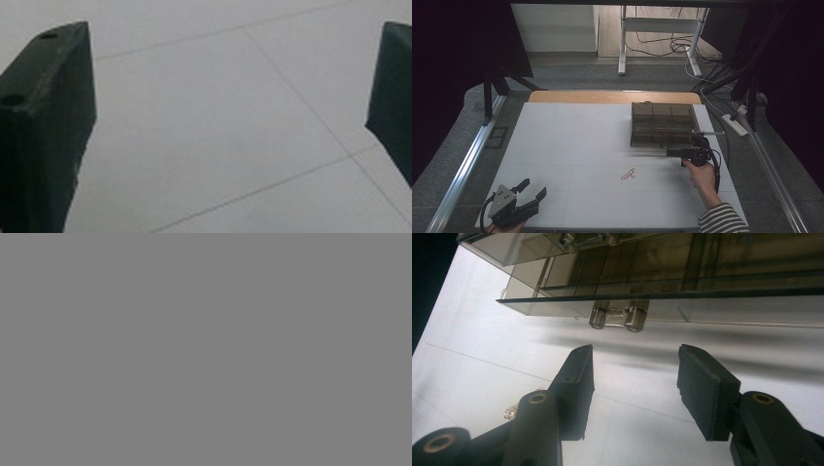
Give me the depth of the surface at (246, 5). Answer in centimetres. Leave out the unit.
26.1
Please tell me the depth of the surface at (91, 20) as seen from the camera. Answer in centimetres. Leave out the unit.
24.0
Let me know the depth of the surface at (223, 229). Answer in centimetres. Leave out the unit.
16.5
